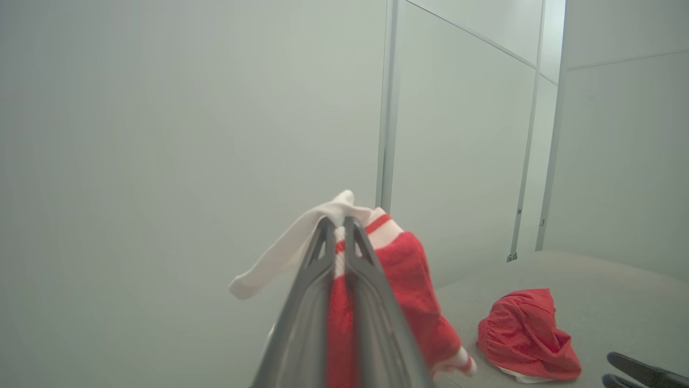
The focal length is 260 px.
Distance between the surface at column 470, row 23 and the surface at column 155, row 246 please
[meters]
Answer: 1.278 meters
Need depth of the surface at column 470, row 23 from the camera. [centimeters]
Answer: 100.0 centimeters
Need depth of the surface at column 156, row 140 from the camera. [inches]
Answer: 20.2 inches
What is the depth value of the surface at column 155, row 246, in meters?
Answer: 0.541 meters
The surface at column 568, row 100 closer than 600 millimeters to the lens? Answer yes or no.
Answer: No
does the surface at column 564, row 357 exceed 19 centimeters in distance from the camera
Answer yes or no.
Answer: Yes
